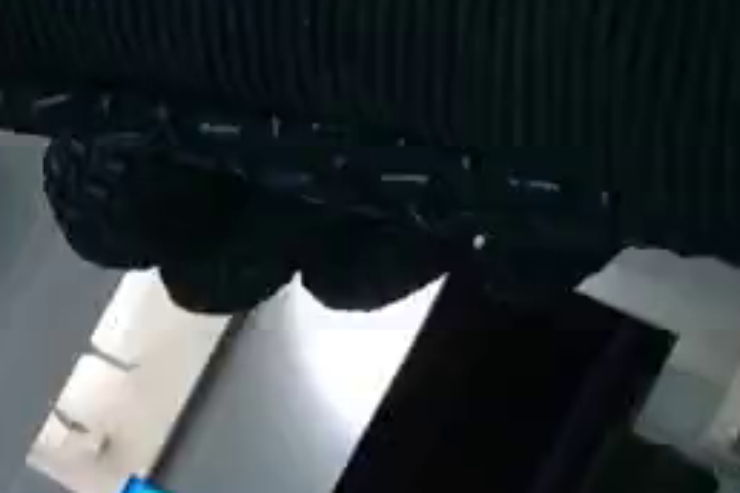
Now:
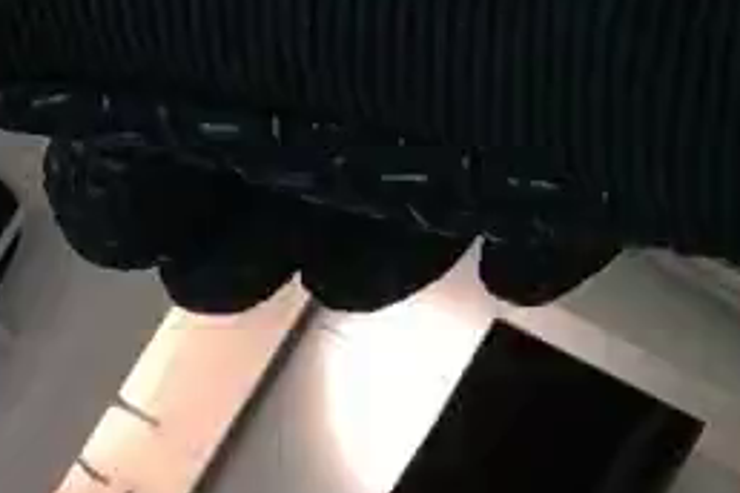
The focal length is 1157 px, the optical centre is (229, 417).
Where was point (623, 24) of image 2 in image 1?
on the gripper
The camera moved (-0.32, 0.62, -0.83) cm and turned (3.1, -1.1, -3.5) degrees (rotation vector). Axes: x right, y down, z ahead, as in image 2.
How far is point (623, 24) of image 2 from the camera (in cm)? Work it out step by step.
In image 1: it moves with the camera, so can't triangulate
Depth ≈ 6.0 cm
